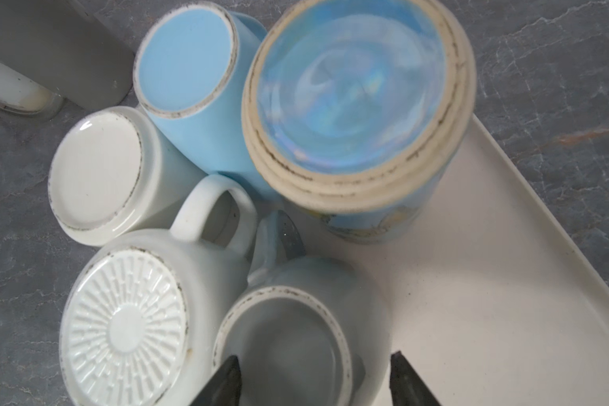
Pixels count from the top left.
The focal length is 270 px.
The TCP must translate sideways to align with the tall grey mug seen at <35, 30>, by 21.8 centimeters left.
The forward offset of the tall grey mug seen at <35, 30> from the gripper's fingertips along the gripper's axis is 18.4 centimeters.
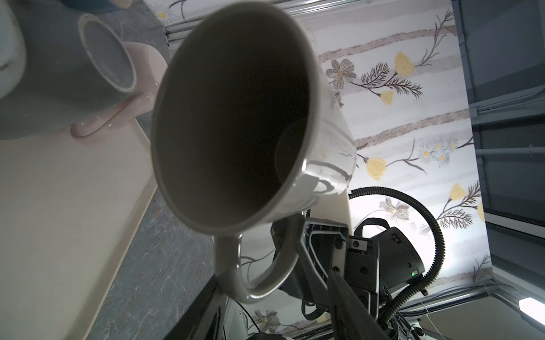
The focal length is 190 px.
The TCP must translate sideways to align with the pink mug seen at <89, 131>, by 19.6 centimeters left.
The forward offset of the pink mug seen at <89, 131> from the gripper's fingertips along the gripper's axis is 13.2 centimeters.
